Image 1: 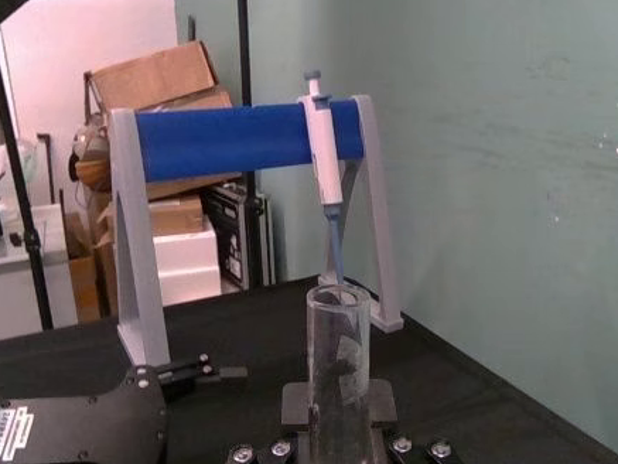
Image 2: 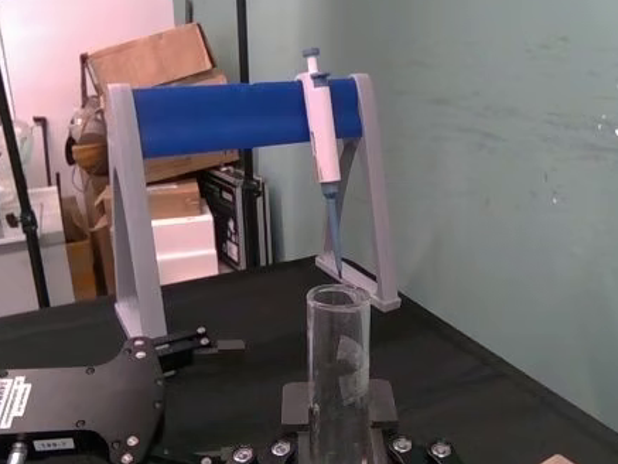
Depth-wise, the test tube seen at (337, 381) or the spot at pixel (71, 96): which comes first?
The test tube seen at (337, 381)
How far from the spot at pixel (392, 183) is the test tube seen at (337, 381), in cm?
Roughly 105.1 cm
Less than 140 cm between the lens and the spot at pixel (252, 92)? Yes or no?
Yes
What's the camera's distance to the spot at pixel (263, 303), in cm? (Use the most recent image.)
Roughly 70.5 cm
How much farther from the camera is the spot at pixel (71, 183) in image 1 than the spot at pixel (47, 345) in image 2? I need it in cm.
189.1 cm
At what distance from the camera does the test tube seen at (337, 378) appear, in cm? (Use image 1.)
Roughly 15.4 cm
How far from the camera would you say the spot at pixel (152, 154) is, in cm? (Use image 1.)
Roughly 53.8 cm
